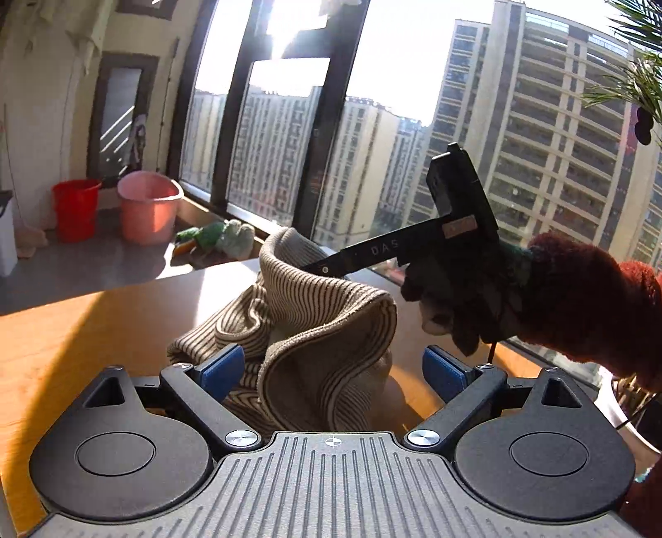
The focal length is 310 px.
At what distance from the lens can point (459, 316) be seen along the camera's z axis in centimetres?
23.7

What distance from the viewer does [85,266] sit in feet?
3.890

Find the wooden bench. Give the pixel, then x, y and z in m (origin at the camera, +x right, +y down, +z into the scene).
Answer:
(83, 332), at (-0.241, 0.057, 0.226)

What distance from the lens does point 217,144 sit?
168.8 cm

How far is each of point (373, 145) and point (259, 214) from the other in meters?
0.743

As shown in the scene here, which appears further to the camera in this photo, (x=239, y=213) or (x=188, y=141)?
(x=188, y=141)

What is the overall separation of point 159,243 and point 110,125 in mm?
935

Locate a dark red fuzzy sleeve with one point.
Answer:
(588, 298)

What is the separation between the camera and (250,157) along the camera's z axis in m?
1.540

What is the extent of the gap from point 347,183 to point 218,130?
0.994m

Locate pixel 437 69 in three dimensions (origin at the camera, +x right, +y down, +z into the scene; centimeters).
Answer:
(38.5, -73.6, 89.1)

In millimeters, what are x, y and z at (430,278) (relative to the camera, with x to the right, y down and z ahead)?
(79, 4, 236)

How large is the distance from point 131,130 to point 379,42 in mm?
1665

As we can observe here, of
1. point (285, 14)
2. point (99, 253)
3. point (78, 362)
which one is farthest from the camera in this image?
point (99, 253)

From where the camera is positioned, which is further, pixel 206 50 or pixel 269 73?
pixel 206 50

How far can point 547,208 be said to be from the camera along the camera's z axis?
811 mm

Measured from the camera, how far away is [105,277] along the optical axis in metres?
1.173

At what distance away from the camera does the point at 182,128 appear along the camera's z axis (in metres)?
1.836

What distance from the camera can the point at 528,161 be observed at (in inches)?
31.91
